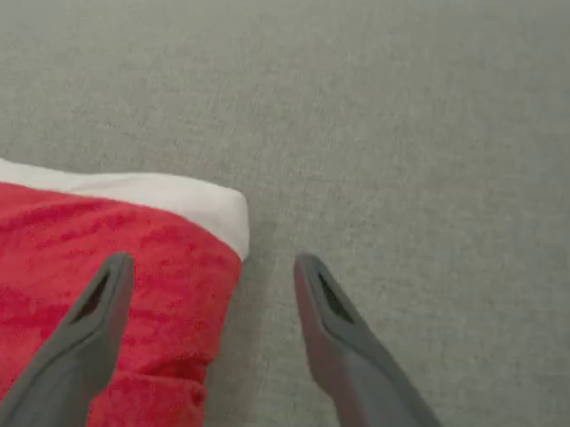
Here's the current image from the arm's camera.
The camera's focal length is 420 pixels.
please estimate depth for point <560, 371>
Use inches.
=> 6.4 in
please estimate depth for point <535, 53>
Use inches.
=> 11.1 in
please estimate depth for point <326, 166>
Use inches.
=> 8.8 in
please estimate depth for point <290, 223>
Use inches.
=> 7.9 in
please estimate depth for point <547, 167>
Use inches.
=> 8.7 in
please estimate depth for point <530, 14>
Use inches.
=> 12.4 in
